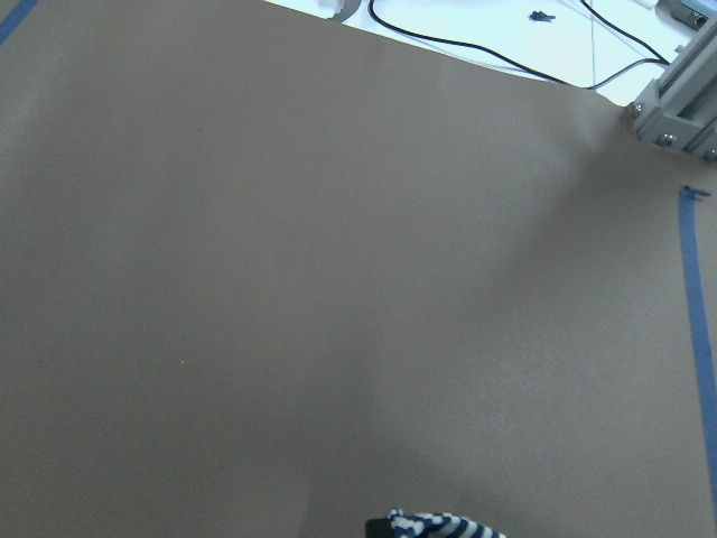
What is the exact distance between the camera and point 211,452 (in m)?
0.201

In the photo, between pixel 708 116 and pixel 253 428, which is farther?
pixel 708 116

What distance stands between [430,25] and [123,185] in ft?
1.280

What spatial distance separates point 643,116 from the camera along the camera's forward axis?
1.061 ft

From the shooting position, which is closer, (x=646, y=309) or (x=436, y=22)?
(x=646, y=309)

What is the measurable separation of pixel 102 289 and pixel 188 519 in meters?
0.102

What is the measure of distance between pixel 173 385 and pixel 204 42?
0.672 ft

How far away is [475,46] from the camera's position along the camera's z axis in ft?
1.705

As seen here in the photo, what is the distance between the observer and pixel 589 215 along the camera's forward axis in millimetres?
295

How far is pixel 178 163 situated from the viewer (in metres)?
0.263

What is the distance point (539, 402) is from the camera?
23.6 cm

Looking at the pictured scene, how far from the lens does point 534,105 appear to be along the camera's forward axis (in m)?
0.331

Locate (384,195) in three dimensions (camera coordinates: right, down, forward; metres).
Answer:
(0.014, -0.041, 0.276)

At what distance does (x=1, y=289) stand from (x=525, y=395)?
0.231 metres

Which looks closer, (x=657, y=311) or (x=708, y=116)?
(x=657, y=311)

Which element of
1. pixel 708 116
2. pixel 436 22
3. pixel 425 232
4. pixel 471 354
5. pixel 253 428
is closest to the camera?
pixel 253 428

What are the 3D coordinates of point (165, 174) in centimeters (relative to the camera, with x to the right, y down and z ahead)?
(-9.6, -4.8, 25.8)

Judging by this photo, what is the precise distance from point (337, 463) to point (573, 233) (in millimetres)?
178

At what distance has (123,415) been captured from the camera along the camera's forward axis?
203 mm

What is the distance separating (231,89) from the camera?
0.959ft

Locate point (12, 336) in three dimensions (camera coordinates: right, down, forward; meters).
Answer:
(-0.139, 0.026, 0.209)

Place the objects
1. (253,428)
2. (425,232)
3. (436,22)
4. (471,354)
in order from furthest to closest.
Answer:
1. (436,22)
2. (425,232)
3. (471,354)
4. (253,428)

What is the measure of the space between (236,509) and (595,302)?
0.643ft
